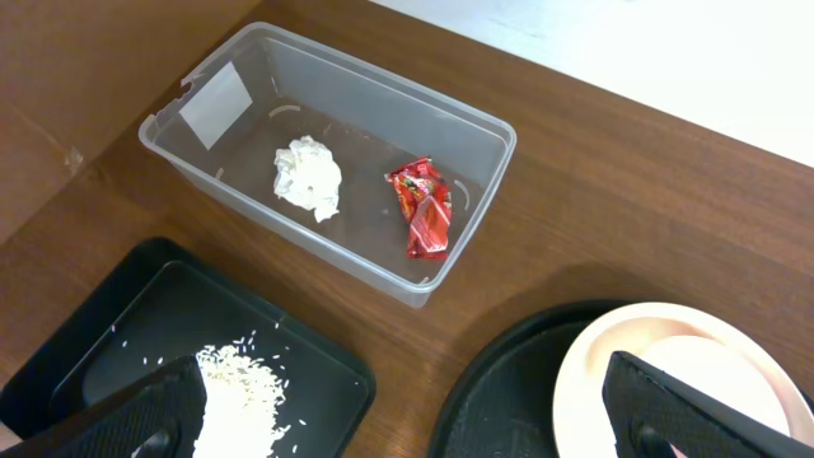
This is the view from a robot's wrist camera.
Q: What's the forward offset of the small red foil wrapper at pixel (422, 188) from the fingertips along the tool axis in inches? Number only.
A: 13.1
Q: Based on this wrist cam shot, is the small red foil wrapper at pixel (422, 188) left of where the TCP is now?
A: no
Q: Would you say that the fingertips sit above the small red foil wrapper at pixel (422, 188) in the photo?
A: no
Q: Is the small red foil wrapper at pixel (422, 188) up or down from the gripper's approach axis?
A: down
